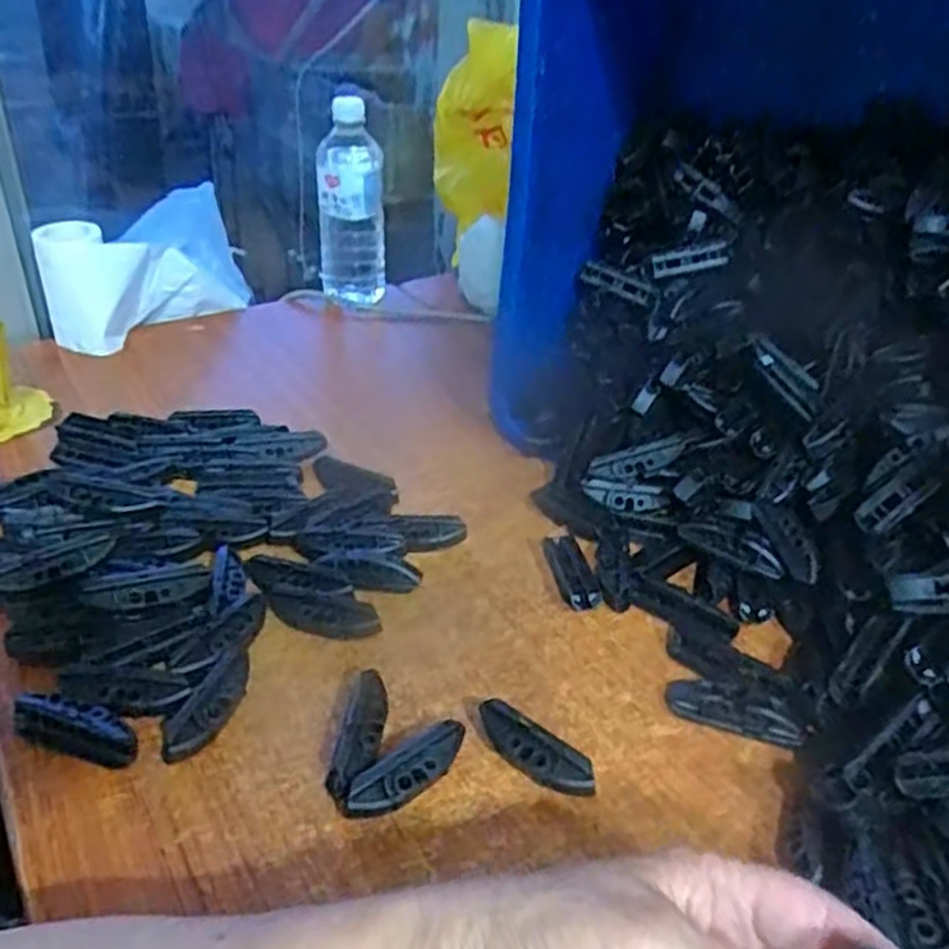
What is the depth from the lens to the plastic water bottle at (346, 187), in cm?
90.6
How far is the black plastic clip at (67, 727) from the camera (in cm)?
41.7
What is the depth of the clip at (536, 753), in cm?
41.9
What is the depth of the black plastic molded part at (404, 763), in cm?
40.4
